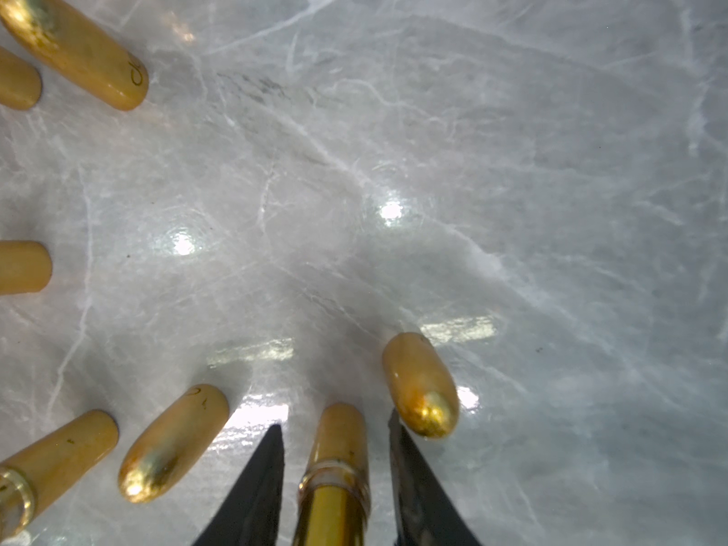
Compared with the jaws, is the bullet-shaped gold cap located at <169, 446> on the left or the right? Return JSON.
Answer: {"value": "left"}
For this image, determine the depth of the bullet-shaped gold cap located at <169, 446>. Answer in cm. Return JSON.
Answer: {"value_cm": 9.2}
